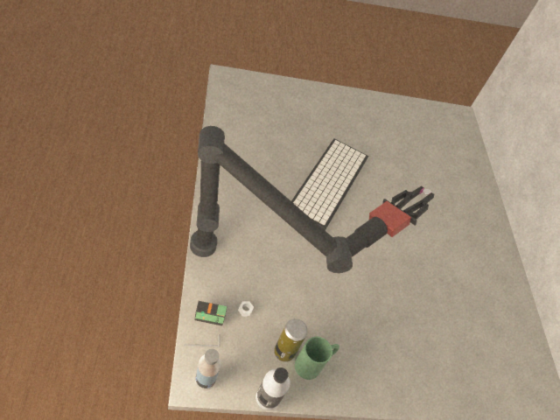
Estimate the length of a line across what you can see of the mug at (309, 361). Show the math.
Real size ≈ 10.7 cm
Endpoints: (299, 374), (326, 340)
Size in the image = sqrt((326 - 299)^2 + (374 - 340)^2) = 43 px
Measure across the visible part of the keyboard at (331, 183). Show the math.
Real size ≈ 12.9 cm
Endpoints: (310, 171), (346, 193)
Size in the image = sqrt((346 - 310)^2 + (193 - 171)^2) = 42 px
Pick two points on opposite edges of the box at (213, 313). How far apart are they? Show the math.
Real size ≈ 6.8 cm
Endpoints: (196, 310), (224, 316)
Size in the image = sqrt((224 - 196)^2 + (316 - 310)^2) = 29 px
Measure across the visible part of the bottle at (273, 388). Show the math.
Real size ≈ 5.3 cm
Endpoints: (262, 382), (284, 394)
Size in the image = sqrt((284 - 262)^2 + (394 - 382)^2) = 25 px
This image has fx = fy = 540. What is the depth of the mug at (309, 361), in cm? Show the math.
Depth = focal length * real size / size in the image = 540 * 10.7 / 43 = 134.4 cm
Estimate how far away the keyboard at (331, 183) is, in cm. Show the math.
Depth = focal length * real size / size in the image = 540 * 12.9 / 42 = 165.9 cm
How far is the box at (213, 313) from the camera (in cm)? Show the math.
Depth = focal length * real size / size in the image = 540 * 6.8 / 29 = 126.6 cm
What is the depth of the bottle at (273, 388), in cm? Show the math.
Depth = focal length * real size / size in the image = 540 * 5.3 / 25 = 114.5 cm
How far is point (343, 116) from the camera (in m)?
1.891
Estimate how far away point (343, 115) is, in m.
1.897
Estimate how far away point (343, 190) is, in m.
1.659
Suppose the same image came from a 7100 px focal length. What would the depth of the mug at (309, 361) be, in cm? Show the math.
Depth = focal length * real size / size in the image = 7100 * 10.7 / 43 = 1766.7 cm
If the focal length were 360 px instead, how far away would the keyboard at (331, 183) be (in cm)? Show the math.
Depth = focal length * real size / size in the image = 360 * 12.9 / 42 = 110.6 cm
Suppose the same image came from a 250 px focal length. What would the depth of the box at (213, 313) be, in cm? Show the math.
Depth = focal length * real size / size in the image = 250 * 6.8 / 29 = 58.6 cm
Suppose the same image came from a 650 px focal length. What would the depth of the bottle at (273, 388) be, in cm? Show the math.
Depth = focal length * real size / size in the image = 650 * 5.3 / 25 = 137.8 cm
